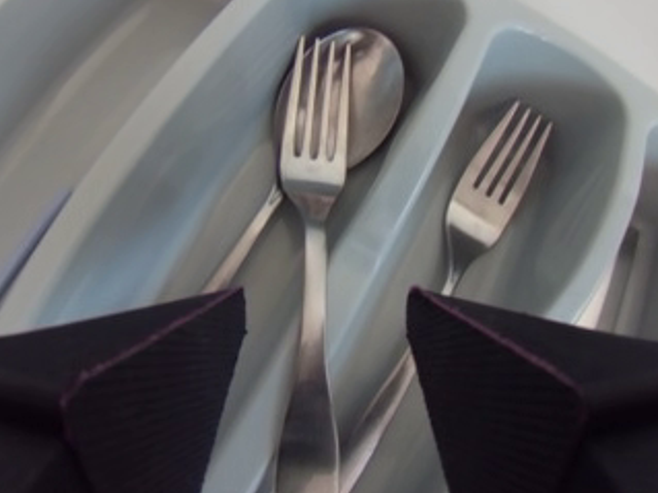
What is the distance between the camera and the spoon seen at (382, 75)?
Depth: 15.5 cm.
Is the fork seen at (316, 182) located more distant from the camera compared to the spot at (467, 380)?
Yep
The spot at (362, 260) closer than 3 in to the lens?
Nope
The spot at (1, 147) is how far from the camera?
Approximately 15.1 cm.
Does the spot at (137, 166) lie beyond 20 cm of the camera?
Nope
